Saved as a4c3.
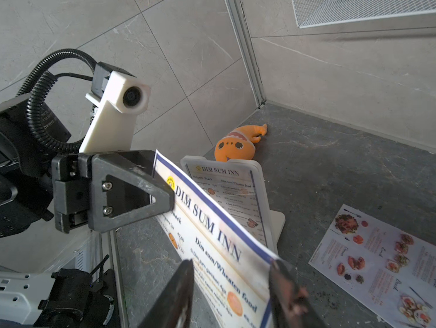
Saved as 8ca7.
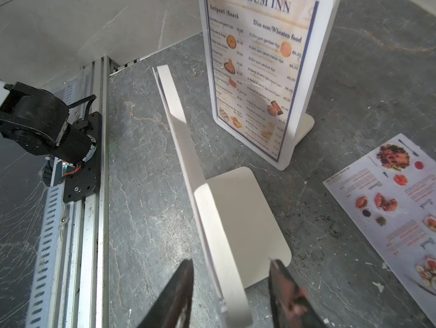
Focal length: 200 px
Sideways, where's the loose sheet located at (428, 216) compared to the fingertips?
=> Something like 24.3 cm right.
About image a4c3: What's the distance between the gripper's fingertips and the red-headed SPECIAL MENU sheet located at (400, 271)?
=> Around 36.4 cm, I'd say.
